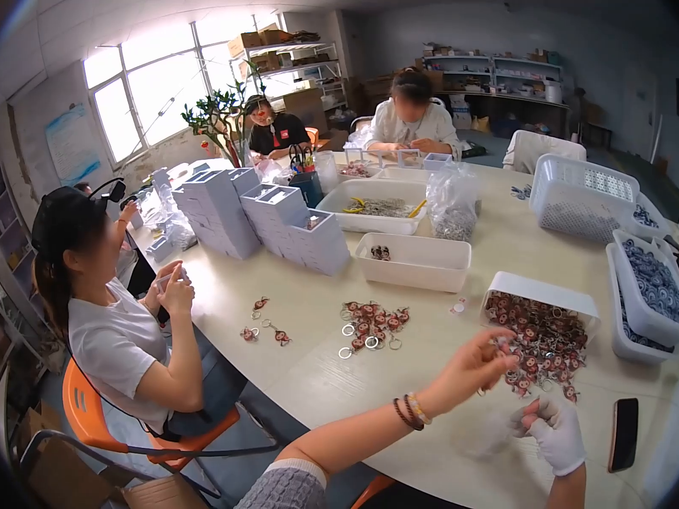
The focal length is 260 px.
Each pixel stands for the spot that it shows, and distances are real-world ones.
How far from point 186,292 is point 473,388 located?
0.62 m

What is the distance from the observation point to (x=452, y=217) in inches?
25.30

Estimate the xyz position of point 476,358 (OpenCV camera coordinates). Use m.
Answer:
(0.164, 0.127, 0.267)

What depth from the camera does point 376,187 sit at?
2.871ft

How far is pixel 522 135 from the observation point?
1.02 m

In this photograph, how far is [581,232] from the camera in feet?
1.72

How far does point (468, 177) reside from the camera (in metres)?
0.62

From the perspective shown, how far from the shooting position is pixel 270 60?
260.1 cm

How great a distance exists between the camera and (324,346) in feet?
1.65

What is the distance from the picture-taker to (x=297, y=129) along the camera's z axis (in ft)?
5.72

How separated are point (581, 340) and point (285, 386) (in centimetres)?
58.6

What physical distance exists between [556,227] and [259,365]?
2.853ft

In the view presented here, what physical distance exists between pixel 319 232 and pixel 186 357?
1.341 ft

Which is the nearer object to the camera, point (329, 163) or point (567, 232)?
point (567, 232)

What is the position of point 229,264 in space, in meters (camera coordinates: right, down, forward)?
(-0.359, 0.035, 0.804)

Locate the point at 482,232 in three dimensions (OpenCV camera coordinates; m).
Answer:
(0.393, -0.060, 0.641)

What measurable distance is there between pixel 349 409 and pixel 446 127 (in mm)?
1260

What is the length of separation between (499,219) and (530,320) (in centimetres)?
37.0

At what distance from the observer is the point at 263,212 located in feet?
2.12
